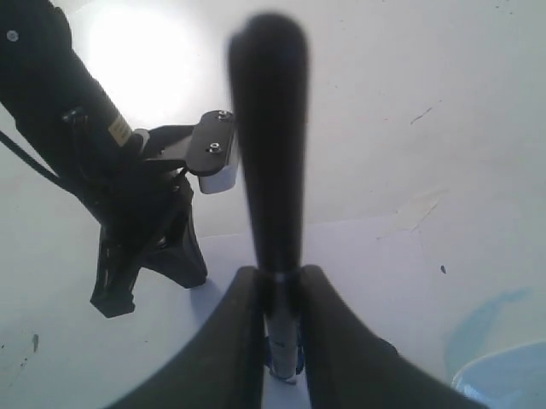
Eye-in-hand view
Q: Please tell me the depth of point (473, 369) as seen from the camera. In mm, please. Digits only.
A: 282
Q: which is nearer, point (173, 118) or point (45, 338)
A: point (45, 338)
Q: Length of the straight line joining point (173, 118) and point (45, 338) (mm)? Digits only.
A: 303
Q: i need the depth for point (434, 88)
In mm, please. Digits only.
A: 470
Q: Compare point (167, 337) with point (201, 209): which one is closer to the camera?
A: point (167, 337)
